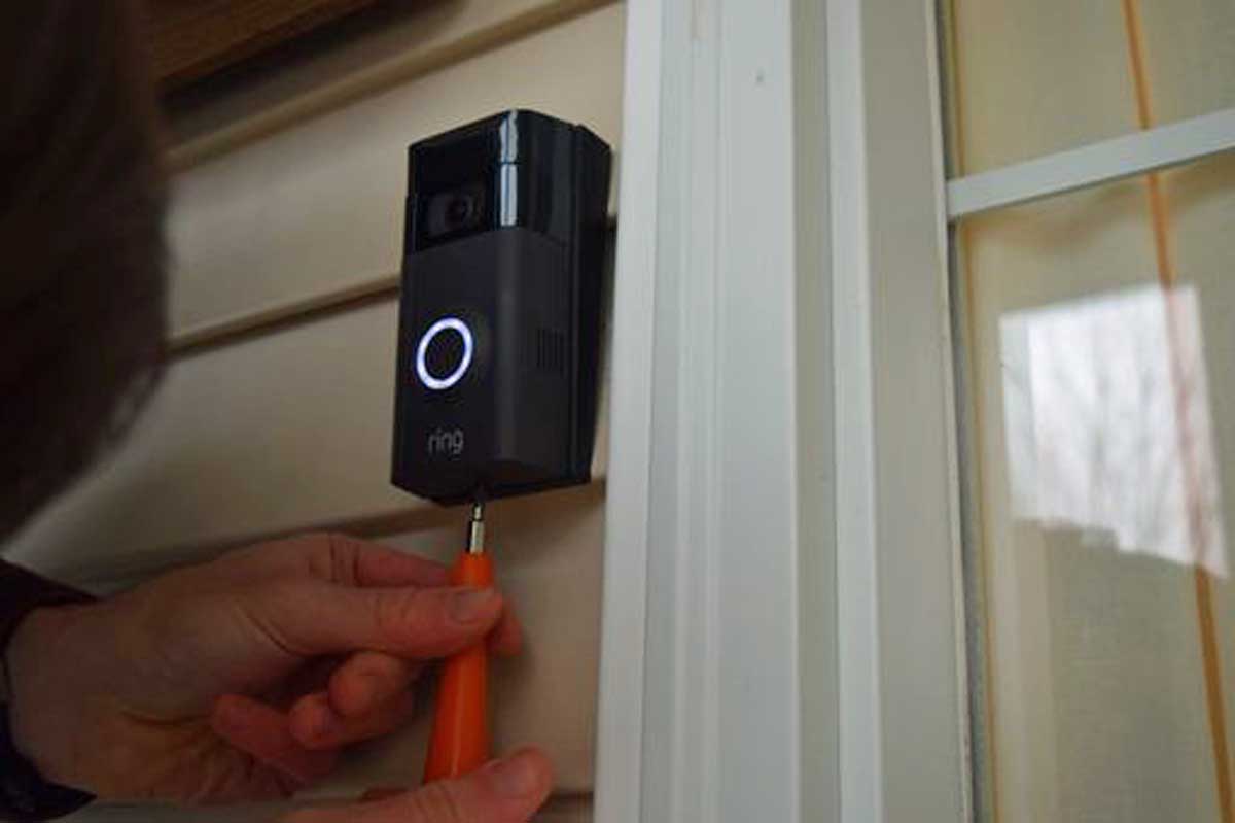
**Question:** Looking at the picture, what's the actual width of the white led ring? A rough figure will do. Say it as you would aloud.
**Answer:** Twenty-four millimetres.

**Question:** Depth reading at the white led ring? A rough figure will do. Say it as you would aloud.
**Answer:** Six hundred fifty-five millimetres.

